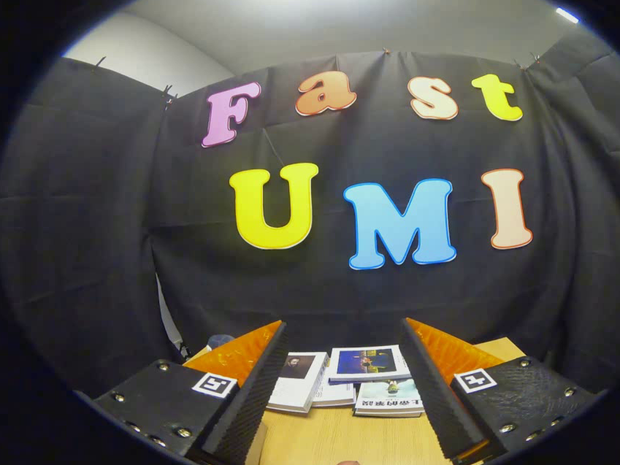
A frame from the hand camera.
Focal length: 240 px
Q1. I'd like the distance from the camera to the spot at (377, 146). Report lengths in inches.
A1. about 29.8 in

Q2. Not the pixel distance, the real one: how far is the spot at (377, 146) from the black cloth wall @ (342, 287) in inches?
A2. about 22.4 in

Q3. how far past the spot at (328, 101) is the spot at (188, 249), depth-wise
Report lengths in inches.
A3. about 6.3 in

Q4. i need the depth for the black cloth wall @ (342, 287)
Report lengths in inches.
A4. about 30.9 in

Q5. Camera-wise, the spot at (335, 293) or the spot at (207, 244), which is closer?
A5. the spot at (335, 293)

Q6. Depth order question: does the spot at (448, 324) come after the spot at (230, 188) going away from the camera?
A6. no

